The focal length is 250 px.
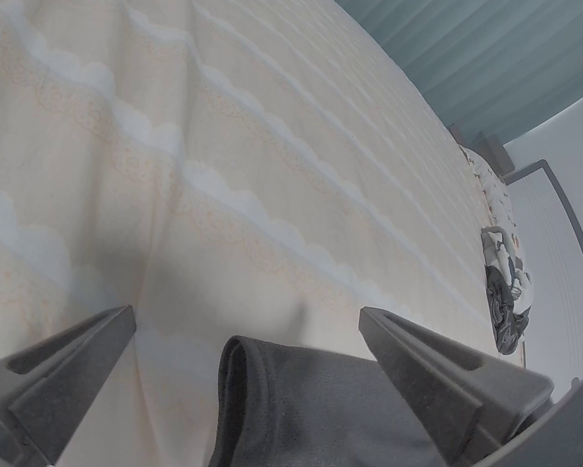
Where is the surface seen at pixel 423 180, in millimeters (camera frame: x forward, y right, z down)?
(395, 227, -82)

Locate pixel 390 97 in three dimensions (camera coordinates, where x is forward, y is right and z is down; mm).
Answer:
(470, 224, -281)

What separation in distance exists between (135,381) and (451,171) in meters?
0.813

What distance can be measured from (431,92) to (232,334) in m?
1.726

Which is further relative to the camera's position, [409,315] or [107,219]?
[409,315]

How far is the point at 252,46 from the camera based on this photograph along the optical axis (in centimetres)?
18.9

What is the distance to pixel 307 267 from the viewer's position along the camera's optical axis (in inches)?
5.91

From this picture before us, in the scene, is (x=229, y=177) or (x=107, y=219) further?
(x=229, y=177)

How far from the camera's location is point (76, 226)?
2.78 inches

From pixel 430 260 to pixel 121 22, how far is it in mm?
385

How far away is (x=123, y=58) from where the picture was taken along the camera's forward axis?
0.313ft

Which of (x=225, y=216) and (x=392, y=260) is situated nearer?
(x=225, y=216)

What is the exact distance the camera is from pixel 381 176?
272 millimetres

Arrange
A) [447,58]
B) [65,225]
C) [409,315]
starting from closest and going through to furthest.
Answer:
[65,225], [409,315], [447,58]

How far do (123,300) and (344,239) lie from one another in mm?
147

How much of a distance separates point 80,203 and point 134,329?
5.3 cm

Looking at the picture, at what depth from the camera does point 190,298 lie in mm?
97

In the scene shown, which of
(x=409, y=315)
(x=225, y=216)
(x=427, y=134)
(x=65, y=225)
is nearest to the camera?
(x=65, y=225)

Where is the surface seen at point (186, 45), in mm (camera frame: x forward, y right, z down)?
(124, -67, -126)

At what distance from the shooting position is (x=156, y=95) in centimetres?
10.6

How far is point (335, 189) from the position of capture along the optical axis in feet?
0.644

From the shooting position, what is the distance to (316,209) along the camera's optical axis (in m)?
0.172

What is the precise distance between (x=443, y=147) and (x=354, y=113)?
2.046 ft
